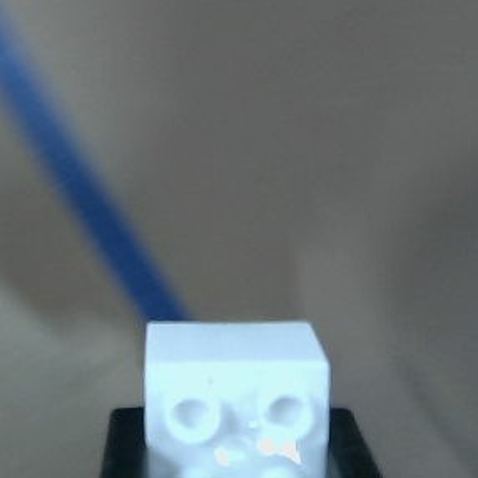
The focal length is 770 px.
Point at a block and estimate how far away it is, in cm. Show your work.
Pixel: (234, 391)
Opposite edges: (146, 426), (326, 424)
Size in the image = √((326 − 146)² + (426 − 424)²) = 180 px
True size ≈ 3.3 cm
Distance = focal length × true size / size in the image = 770 × 3.3 / 180 = 14.1 cm
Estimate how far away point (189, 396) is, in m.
0.141
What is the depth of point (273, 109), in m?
0.194
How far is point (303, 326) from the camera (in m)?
0.157
